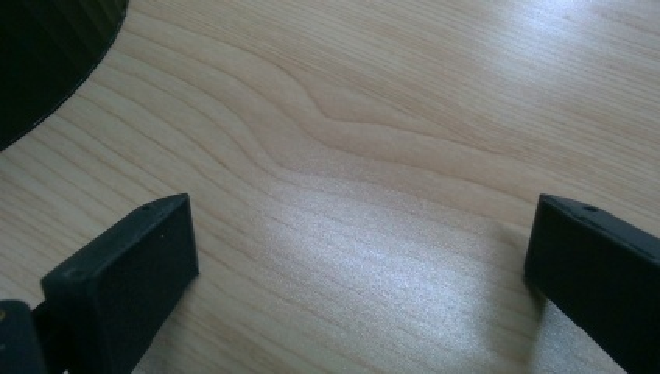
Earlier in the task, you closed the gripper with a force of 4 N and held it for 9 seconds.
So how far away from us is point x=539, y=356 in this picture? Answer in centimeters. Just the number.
10
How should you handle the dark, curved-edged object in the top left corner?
Approach it slowly and grip it gently so you don't tip or crush it.
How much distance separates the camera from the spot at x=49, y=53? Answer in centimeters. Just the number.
12
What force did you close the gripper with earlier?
I closed the gripper with a force of 4 N.
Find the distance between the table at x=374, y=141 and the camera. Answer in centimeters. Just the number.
12
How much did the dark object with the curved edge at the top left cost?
Can't tell from the photo.
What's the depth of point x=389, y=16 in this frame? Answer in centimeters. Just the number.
15
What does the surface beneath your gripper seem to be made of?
Wood
